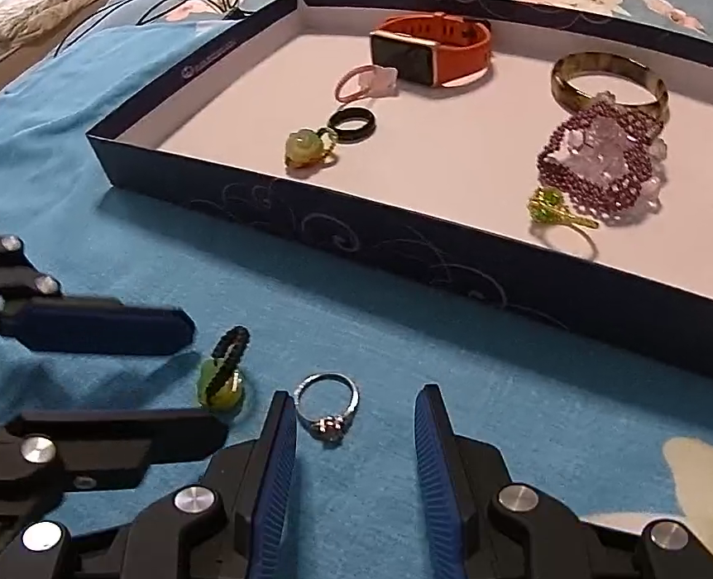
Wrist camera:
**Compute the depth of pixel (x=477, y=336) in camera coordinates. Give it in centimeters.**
15.0 centimeters, roughly.

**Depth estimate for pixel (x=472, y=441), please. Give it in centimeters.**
Close to 9.9 centimeters.

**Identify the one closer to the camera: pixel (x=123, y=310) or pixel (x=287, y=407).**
Looks like pixel (x=287, y=407).

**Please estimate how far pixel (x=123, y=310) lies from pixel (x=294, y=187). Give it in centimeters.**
Just about 6.6 centimeters.

